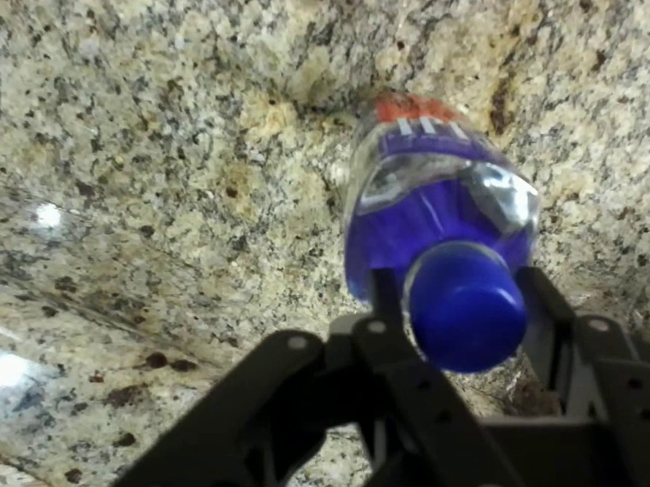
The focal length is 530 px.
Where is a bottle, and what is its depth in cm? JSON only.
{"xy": [440, 202], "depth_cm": 17.3}
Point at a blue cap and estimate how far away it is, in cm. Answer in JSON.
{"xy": [467, 309], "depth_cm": 13.9}
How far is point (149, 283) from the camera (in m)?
0.29
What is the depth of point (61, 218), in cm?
30.6
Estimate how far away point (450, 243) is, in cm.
15.9
